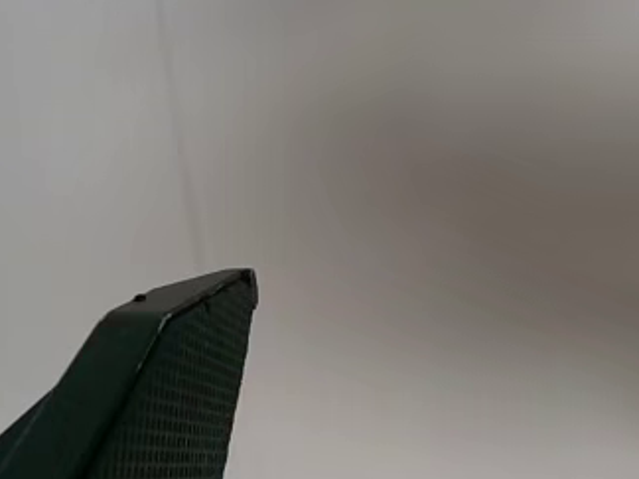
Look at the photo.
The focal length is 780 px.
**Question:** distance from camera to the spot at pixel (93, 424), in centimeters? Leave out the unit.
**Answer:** 6.6

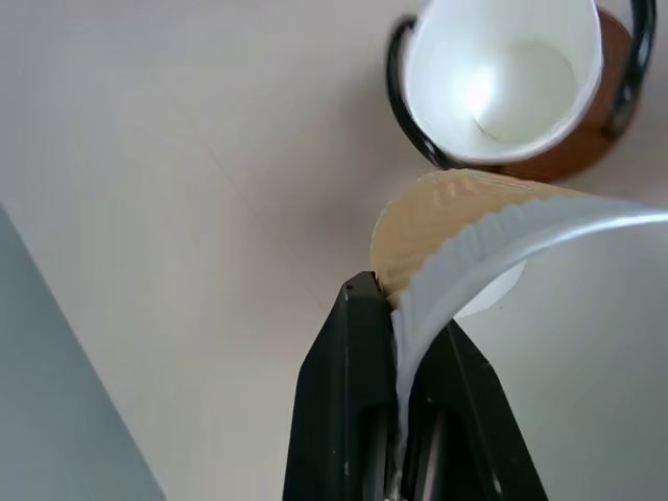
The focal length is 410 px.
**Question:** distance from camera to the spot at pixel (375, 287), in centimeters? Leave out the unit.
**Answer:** 7.9

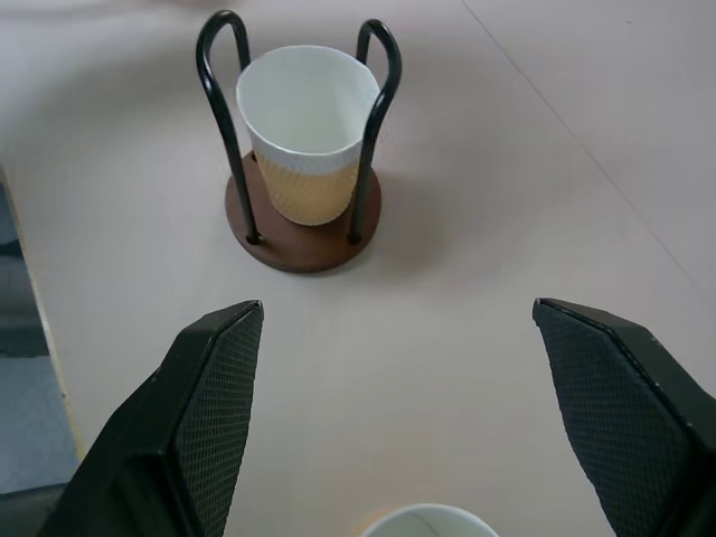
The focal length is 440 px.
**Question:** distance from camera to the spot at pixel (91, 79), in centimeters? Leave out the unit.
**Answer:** 32.4

